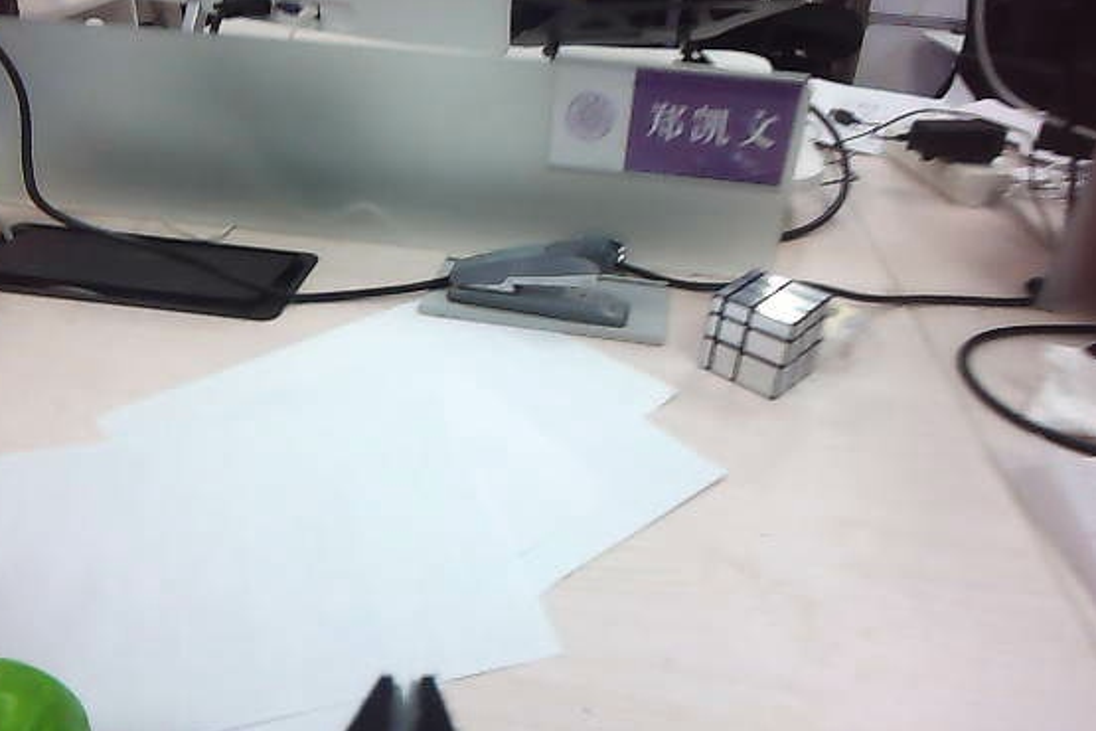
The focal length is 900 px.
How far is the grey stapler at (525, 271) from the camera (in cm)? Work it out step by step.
Actual size ≈ 10.8 cm
Opposite edges: (454, 264), (599, 280)
Size in pixels = √((599 - 454)² + (280 - 264)²) = 146 px
Distance from the camera = focal length · actual size / size in pixels = 900 · 10.8 / 146 = 66.6 cm
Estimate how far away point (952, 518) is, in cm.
49.1
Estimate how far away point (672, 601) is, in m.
0.431
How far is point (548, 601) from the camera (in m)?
0.428
